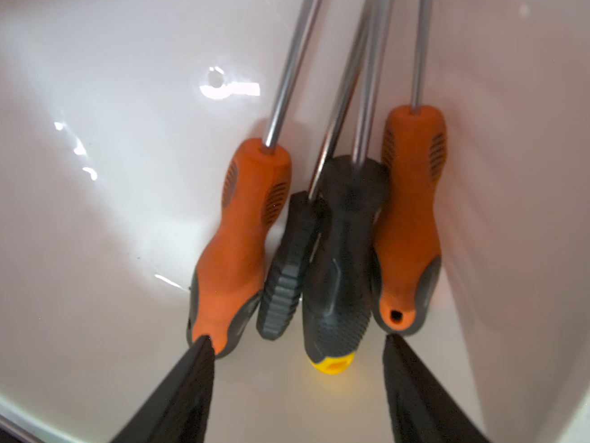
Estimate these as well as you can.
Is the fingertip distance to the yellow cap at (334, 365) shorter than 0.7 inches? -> Nope.
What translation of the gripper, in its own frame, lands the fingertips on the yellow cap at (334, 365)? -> 0.4 inches to the right, 1.1 inches down and 0.6 inches forward.
